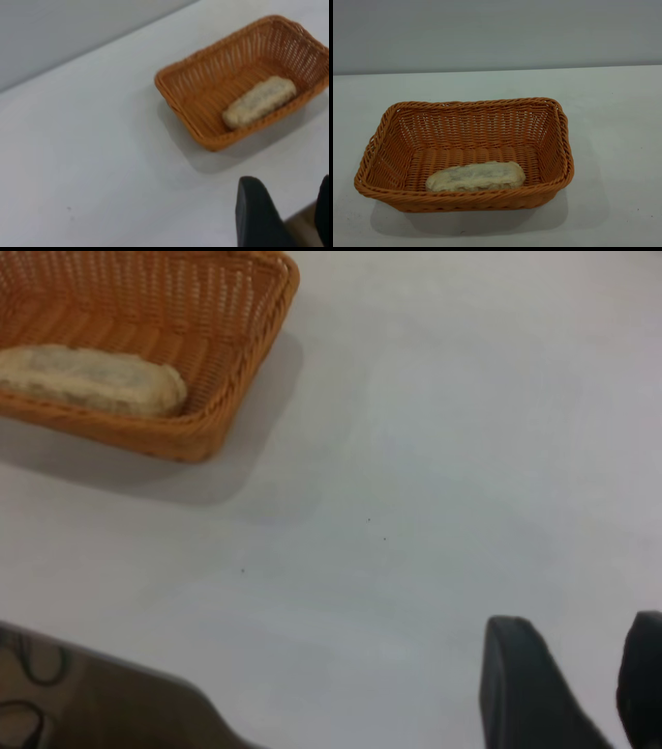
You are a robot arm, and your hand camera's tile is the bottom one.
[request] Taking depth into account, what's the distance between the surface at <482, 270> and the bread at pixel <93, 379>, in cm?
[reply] Roughly 40.0 cm
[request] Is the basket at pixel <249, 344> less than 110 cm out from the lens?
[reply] Yes
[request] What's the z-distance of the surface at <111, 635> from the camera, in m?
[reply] Roughly 0.437 m
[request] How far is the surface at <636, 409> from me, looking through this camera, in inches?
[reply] Roughly 21.8 in
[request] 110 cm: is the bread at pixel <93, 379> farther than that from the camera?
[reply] No
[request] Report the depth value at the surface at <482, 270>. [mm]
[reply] Roughly 644 mm
